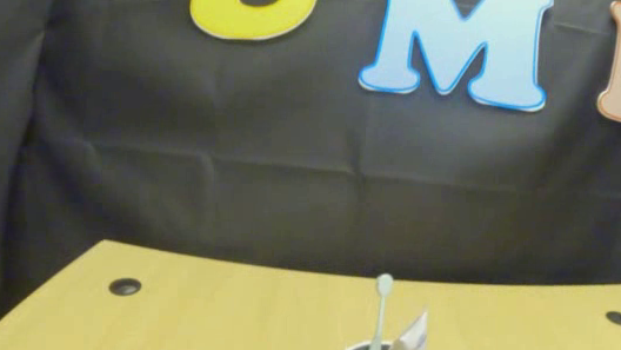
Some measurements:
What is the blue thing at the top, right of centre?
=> A cut-out letter M
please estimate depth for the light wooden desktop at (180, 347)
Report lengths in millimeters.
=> ~457 millimetres
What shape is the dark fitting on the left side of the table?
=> It is round, looking like an oval from this angle.
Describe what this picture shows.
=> A light wooden table stands before a creased black cloth with colourful cut-out letters on it, and a container holding a pale stick-like item and a whitish pointed item is partly visible at the bottom edge.
